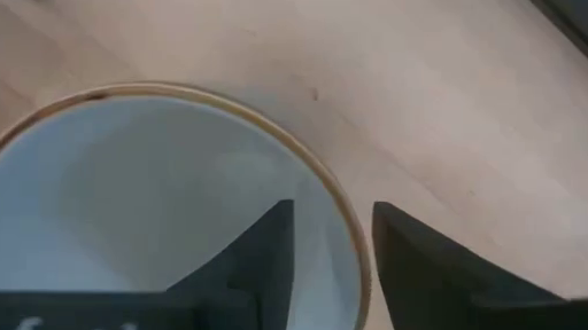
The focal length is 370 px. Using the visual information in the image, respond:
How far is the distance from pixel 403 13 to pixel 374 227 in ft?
0.383

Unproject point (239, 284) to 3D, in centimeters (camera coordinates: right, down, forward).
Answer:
(-0.9, 2.0, 6.2)

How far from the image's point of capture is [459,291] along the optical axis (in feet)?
0.198

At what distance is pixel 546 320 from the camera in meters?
0.042

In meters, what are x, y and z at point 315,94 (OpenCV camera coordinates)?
(0.010, -0.035, 0.184)

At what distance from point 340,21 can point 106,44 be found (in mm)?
113

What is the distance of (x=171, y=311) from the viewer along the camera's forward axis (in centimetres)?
3.5

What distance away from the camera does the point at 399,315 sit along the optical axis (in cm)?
8.4

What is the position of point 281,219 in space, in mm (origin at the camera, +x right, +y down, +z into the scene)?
(-3, 13, 92)

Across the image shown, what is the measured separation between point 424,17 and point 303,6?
2.21 inches

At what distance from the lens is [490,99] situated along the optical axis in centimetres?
18.1

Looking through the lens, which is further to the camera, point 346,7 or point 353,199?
point 353,199

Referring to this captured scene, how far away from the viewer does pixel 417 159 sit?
0.624 ft

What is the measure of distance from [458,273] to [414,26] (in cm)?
13.9

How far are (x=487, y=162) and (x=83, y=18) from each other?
21.1 cm

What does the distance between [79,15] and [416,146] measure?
0.576 feet

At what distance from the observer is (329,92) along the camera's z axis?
0.183 m

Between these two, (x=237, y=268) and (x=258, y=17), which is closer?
(x=237, y=268)

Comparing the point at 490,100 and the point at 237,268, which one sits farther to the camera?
the point at 490,100

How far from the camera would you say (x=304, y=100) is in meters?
0.184

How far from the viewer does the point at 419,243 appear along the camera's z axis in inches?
3.07
